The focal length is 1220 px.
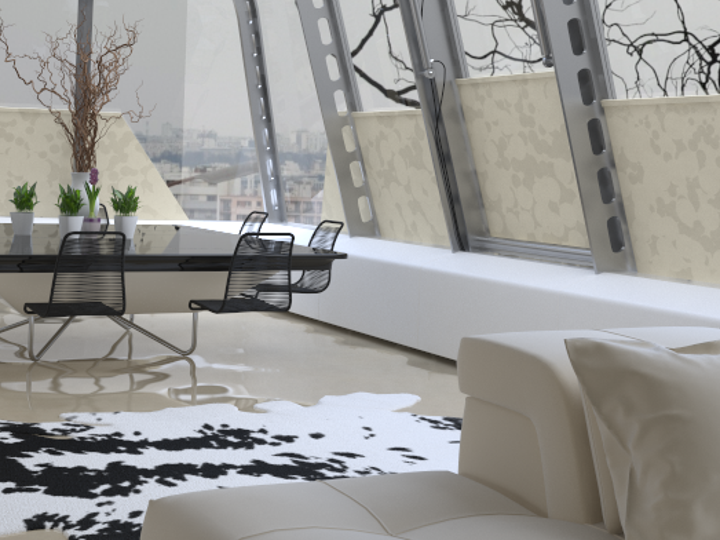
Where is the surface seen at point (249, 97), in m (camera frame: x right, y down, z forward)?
(-1.01, -1.58, 11.05)

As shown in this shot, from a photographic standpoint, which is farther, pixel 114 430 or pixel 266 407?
pixel 266 407

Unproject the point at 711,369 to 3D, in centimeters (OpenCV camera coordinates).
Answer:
(80, 22, 285)

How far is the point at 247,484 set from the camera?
4984 millimetres

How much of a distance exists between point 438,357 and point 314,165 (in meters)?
2.91

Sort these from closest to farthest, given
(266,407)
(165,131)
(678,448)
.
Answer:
1. (678,448)
2. (266,407)
3. (165,131)

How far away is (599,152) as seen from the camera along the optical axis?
7280mm

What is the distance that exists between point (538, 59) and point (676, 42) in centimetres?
122

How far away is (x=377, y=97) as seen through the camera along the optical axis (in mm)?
9497

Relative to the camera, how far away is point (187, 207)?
11.6 meters

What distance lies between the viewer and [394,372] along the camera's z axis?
25.8ft

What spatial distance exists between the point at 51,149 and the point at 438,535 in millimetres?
8824

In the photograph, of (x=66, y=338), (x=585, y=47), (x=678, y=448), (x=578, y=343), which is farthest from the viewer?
(x=66, y=338)

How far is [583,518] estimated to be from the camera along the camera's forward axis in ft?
9.95

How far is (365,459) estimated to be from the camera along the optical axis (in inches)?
216

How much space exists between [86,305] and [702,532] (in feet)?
15.9

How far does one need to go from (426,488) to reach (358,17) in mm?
6687

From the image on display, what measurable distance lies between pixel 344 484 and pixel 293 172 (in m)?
8.21

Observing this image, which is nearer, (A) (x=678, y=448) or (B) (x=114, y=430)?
(A) (x=678, y=448)

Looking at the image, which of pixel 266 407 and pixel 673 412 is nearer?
pixel 673 412

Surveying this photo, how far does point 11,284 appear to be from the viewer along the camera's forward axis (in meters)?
7.03

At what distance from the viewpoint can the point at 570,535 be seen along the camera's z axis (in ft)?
9.35

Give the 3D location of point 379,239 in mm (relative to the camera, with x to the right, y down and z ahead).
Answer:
(150, -249, 9699)
